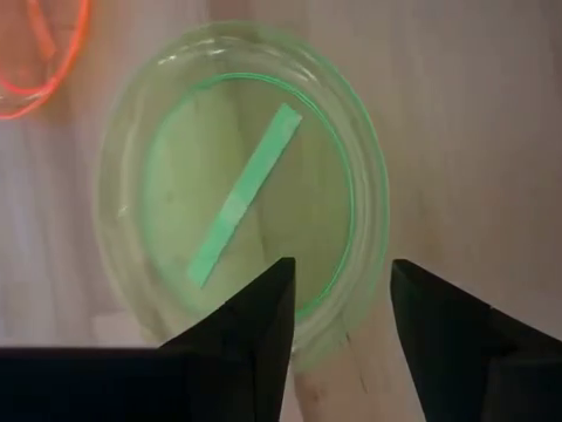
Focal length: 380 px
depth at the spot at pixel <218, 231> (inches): 7.4
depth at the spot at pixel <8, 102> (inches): 10.6
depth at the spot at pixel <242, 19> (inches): 6.9
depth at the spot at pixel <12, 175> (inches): 10.8
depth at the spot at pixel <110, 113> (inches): 8.7
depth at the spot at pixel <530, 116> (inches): 4.7
